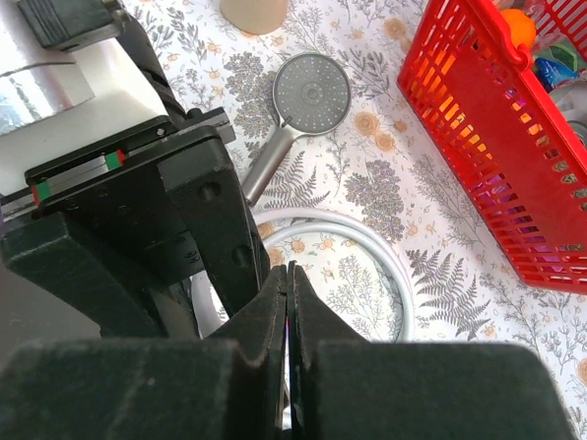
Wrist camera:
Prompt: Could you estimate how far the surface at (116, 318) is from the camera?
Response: roughly 141 millimeters

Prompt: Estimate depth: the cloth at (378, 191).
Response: roughly 583 millimeters

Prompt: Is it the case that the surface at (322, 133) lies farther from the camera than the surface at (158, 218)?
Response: yes

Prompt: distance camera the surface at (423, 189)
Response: roughly 592 millimeters

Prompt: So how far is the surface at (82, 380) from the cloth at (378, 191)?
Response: roughly 573 millimeters

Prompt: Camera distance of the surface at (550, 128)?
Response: roughly 373 millimeters

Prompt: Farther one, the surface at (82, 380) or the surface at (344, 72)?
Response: the surface at (344, 72)

